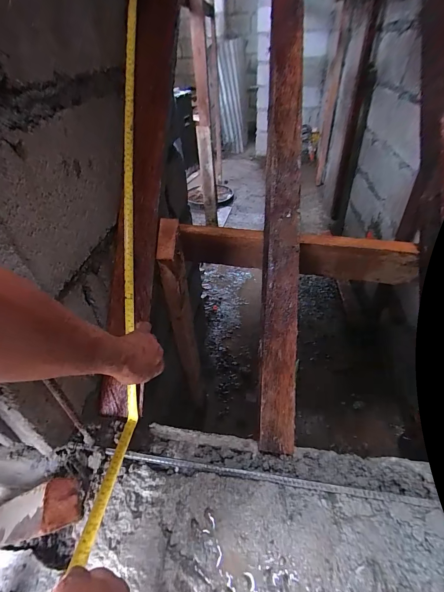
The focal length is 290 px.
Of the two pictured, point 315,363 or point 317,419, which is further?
point 315,363

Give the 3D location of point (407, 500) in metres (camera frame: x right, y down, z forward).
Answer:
(0.261, 0.288, 0.414)

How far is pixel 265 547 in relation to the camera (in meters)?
0.388

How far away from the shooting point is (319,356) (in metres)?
1.490

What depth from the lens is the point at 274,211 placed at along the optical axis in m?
0.539

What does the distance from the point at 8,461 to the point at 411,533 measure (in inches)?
24.79

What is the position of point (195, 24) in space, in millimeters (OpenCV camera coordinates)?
(-171, -1743, 1895)

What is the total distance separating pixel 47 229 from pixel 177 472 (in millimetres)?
411

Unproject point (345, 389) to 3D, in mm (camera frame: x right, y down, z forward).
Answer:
(565, 424, 1343)

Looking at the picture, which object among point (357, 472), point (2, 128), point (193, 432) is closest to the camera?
point (2, 128)

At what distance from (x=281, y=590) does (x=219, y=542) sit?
89 mm

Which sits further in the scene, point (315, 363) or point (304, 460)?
point (315, 363)

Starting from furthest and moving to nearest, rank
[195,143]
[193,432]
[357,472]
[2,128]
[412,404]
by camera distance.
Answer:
[195,143]
[412,404]
[193,432]
[357,472]
[2,128]

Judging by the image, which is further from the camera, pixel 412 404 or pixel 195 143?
pixel 195 143

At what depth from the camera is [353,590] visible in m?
0.355

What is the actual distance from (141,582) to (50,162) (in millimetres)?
539

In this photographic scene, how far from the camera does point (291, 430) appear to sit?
1.572 feet

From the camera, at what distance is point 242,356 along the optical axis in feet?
4.879

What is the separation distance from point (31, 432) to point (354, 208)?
2.281 metres

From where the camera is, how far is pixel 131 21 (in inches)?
21.55

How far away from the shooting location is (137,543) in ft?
1.267

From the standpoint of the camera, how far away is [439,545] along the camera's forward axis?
15.04 inches

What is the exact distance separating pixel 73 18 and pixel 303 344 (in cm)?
146.5
